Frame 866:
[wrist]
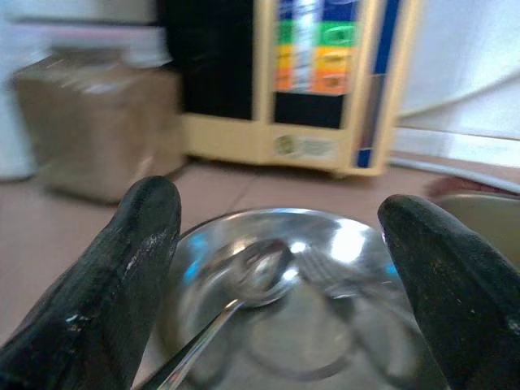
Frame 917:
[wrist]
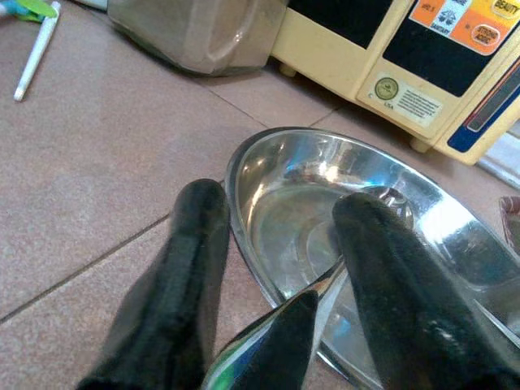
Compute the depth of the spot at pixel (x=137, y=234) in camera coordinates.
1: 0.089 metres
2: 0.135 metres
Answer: 2
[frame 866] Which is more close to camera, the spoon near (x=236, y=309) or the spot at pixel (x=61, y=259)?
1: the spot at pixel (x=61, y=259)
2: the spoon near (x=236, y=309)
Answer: 2
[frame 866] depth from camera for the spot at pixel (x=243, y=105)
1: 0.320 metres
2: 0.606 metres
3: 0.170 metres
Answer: 1
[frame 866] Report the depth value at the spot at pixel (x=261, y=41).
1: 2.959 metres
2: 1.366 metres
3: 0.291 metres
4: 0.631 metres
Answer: 3
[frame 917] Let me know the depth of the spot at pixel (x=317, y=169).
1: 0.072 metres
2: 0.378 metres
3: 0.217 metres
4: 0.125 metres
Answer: 3
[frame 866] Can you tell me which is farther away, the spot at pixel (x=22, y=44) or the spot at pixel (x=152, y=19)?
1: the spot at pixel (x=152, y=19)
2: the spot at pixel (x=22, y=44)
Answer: 1
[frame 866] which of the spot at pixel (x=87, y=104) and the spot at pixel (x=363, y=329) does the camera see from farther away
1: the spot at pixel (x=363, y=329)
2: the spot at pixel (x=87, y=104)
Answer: 2
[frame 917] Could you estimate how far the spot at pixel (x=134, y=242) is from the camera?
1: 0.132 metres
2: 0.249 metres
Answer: 1
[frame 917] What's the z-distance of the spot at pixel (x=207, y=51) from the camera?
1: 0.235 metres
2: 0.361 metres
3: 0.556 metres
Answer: 1
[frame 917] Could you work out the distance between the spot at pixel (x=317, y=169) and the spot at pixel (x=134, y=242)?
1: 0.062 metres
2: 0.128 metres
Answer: 2
